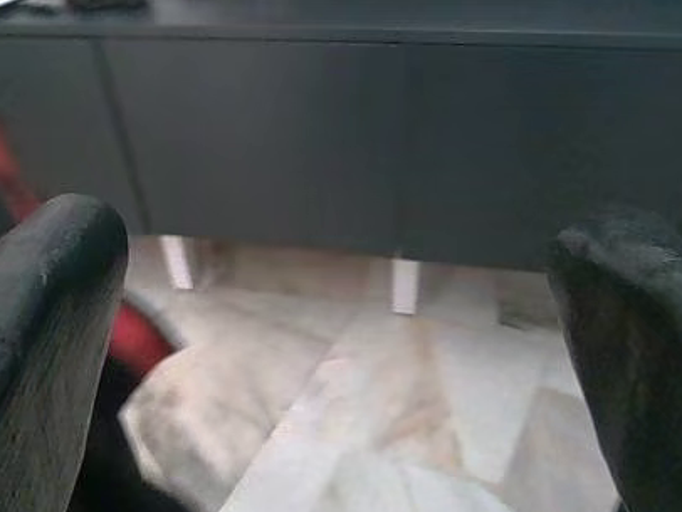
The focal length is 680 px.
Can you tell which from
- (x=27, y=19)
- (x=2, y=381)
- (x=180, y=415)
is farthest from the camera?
(x=180, y=415)

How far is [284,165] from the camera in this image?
84.4 centimetres

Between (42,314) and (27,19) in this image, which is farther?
(27,19)

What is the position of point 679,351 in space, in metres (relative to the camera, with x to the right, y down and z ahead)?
(0.035, 0.010, 0.074)

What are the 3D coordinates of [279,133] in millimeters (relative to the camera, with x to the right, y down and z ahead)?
(-75, -150, 814)

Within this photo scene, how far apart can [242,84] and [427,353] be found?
50.7cm

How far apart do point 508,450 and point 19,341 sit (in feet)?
3.066

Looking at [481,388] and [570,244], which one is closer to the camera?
[570,244]

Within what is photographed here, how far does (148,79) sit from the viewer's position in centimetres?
79.9

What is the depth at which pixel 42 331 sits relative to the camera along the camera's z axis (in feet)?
0.223

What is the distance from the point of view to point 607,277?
0.087 m

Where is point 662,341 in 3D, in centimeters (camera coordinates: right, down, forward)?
(3.5, 0.9, 7.6)

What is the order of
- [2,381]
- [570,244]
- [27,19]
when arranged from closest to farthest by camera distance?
[2,381], [570,244], [27,19]

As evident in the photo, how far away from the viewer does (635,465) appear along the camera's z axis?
84 millimetres

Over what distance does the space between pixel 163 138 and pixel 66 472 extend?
81.9cm

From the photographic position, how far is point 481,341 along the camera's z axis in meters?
1.065

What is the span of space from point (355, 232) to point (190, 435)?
37.4cm

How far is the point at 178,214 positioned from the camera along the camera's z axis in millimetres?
938

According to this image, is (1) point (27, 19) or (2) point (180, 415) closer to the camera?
(1) point (27, 19)

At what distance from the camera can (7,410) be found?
0.195ft

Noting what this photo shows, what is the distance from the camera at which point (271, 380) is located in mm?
1028

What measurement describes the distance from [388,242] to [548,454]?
34.7 cm

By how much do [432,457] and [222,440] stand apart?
28.8cm
